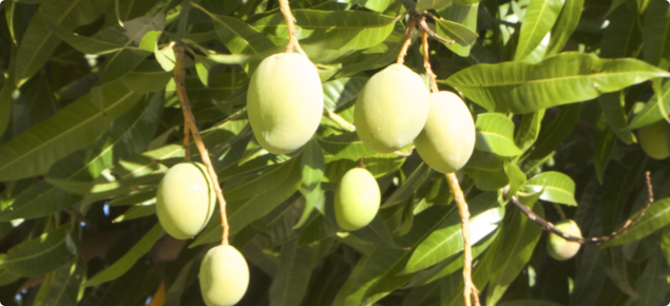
Which has the larger distance to the camera, the unripe mango at (284,102) or the mango leaf at (332,27)?
=> mango leaf
Who's farther from the camera here, the drooping leaf at (128,257) or the fruit stem at (197,134)?
=> drooping leaf
i need the depth for the spot at pixel (287,212)
(Unit: millimeters)
=> 1185
Could you check which is nearer to the camera, the spot at pixel (259,206) or the spot at pixel (272,88)?
=> spot at pixel (272,88)
please estimate depth for the spot at pixel (147,110)
(Unit: millimeters)
=> 1039
